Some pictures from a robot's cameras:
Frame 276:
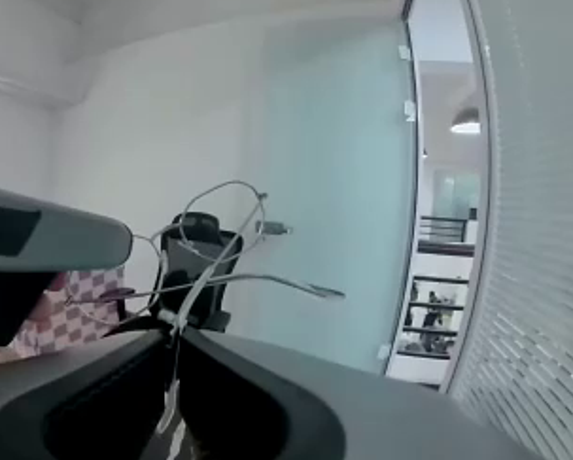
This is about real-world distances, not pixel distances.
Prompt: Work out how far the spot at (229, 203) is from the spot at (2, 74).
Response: Roughly 2.10 m in a straight line.

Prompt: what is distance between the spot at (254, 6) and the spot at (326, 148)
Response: It's about 1.21 m.

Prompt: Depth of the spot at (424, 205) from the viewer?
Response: Around 1.78 m.

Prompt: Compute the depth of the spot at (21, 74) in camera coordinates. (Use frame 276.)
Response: About 1.41 m.

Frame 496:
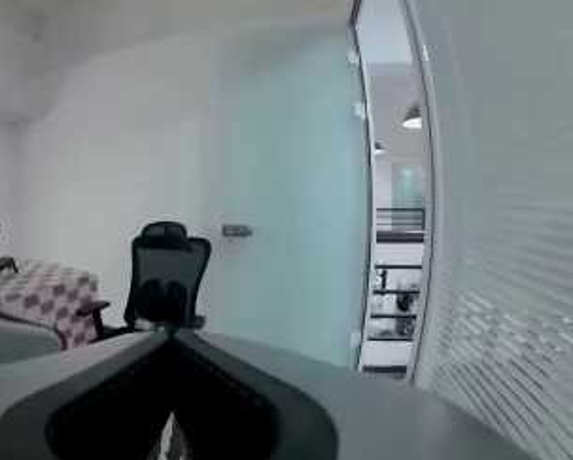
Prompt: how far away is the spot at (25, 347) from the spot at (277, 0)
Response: I get 2.38 m.

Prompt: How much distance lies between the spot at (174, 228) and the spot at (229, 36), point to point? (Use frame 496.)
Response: Just about 1.42 m.

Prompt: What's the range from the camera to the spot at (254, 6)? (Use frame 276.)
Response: It's about 1.76 m away.

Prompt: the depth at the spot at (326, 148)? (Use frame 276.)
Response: Estimated at 1.76 m.

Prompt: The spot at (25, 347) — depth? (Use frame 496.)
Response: It's roughly 0.11 m from the lens.

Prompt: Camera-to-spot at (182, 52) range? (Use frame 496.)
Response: Maybe 1.77 m.

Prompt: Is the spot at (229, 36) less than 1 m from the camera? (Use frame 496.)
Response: No

